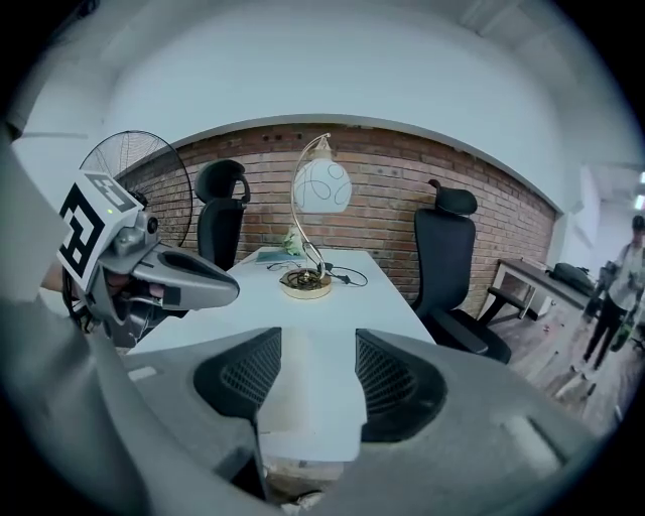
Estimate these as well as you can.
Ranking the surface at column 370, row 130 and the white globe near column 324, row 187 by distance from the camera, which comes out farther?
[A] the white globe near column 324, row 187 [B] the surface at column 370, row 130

B

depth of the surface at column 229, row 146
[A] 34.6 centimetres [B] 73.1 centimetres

B

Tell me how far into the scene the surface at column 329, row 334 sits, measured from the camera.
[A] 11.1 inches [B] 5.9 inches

A

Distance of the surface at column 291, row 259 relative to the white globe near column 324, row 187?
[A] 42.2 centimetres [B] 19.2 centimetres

A

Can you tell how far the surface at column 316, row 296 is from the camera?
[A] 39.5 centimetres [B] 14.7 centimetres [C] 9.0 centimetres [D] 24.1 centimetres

A

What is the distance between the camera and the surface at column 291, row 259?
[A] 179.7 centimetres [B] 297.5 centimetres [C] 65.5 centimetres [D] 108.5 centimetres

C

